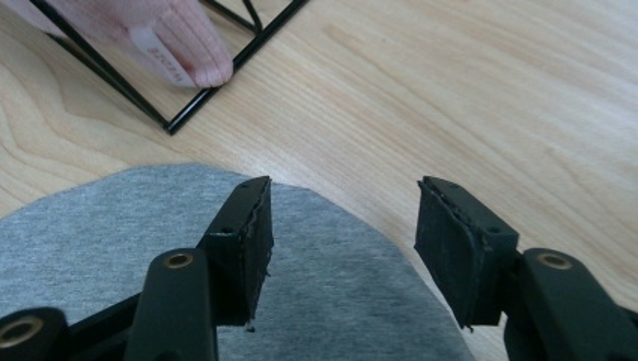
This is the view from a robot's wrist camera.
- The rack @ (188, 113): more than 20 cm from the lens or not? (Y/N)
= N
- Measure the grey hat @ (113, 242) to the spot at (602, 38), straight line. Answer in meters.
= 0.240
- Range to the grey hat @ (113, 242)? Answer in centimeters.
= 12.6
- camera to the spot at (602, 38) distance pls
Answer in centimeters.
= 15.9
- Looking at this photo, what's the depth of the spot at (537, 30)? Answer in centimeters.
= 16.1
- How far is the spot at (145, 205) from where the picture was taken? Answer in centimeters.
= 12.9
